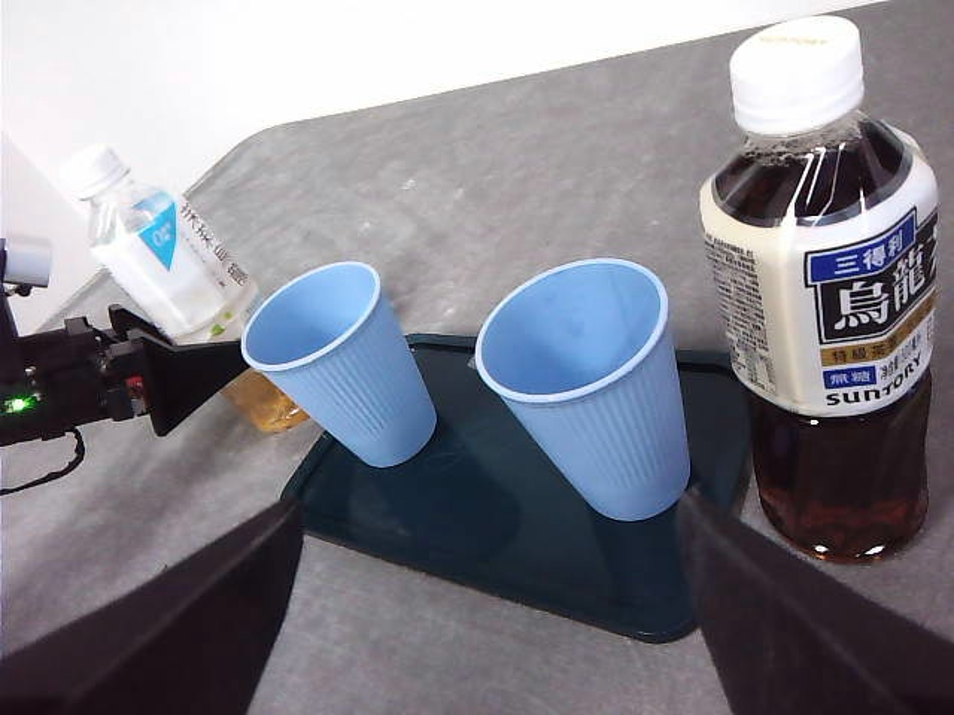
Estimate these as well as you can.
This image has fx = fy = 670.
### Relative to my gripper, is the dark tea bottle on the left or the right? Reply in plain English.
For the dark tea bottle, it's right.

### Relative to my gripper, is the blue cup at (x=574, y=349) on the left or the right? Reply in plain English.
For the blue cup at (x=574, y=349), it's right.

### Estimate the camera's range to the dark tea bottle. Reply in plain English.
Somewhere near 175 mm.

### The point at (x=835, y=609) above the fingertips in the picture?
No.

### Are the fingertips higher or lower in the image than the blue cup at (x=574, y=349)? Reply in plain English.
In the image, the fingertips appear lower than the blue cup at (x=574, y=349).

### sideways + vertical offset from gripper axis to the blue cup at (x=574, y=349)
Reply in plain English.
It's 41 mm right and 43 mm down in the gripper's frame.

